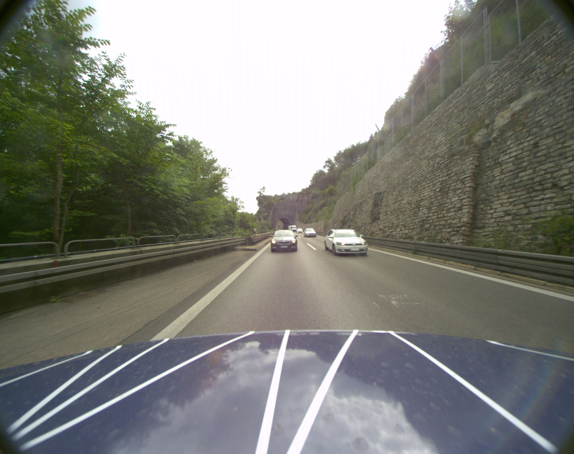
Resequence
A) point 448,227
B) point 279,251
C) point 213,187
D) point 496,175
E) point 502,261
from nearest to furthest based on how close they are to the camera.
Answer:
point 502,261, point 496,175, point 448,227, point 279,251, point 213,187

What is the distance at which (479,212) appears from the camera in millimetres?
7993

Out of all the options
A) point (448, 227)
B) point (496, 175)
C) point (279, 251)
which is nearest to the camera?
point (496, 175)

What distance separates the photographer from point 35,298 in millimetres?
4246

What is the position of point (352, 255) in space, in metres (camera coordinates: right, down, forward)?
(3.73, 1.49, 11.58)

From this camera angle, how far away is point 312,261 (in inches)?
392

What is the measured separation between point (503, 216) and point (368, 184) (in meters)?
15.9

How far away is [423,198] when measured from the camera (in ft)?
36.7

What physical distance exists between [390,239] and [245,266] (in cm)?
1019

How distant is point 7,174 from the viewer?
693cm

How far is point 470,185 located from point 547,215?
3.03 meters

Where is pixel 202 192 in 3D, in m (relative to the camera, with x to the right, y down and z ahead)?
(-7.02, -3.05, 16.61)

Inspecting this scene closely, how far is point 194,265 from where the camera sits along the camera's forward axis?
9.55 metres

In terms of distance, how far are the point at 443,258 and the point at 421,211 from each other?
3641mm

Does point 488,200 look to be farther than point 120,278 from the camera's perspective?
Yes

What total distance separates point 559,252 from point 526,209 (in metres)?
1.62

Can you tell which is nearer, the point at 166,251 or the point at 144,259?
the point at 144,259

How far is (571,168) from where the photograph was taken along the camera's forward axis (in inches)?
219

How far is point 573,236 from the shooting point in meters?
5.22

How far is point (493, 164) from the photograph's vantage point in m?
7.90

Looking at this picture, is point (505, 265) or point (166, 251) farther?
point (166, 251)

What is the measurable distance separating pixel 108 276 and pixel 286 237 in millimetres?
11162

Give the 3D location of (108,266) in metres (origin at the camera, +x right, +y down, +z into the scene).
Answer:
(-4.89, 1.00, 5.48)
